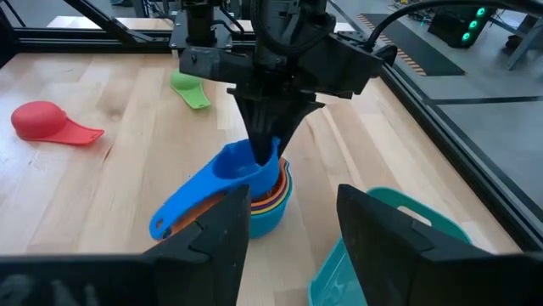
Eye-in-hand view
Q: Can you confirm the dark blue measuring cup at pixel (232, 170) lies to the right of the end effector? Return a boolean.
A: False
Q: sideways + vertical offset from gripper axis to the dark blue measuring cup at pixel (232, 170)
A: Go 0.051 metres left and 0.065 metres down.
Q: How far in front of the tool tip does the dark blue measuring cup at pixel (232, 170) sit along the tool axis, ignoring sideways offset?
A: Roughly 0.168 metres ahead of the tips.
